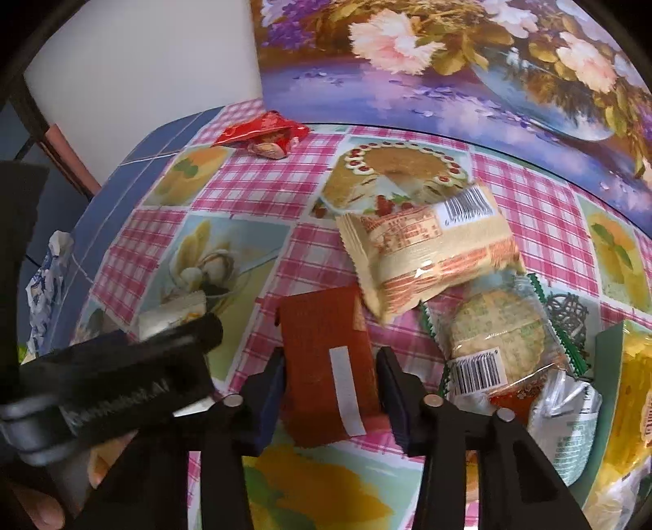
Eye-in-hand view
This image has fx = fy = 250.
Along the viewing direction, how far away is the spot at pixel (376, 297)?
~125 millimetres
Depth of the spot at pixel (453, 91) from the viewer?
~155 millimetres
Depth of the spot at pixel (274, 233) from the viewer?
~174 millimetres
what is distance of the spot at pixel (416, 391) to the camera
~83 millimetres
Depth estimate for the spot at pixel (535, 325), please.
~90 millimetres
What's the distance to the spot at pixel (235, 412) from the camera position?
~70 millimetres
